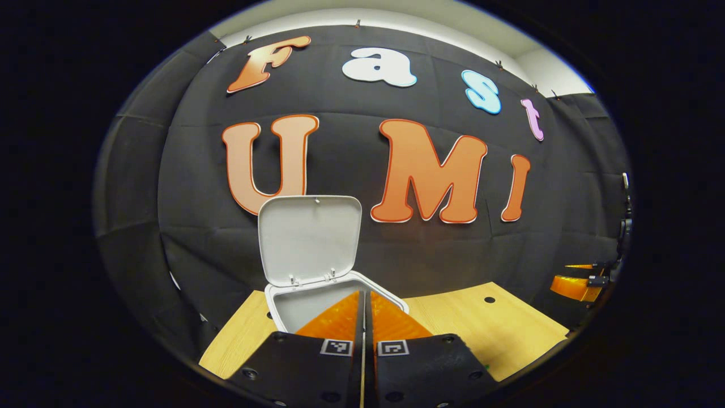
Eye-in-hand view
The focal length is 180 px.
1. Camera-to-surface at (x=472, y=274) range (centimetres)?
~65.9 centimetres.
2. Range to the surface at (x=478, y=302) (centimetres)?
~57.8 centimetres.
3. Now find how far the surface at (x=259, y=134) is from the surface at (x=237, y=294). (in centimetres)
~70.9 centimetres.
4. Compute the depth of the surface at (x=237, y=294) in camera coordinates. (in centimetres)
~56.4 centimetres.
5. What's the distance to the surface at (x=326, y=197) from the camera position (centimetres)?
~31.3 centimetres.
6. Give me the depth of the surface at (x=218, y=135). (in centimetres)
~37.8 centimetres.
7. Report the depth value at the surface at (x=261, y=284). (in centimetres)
~59.7 centimetres.
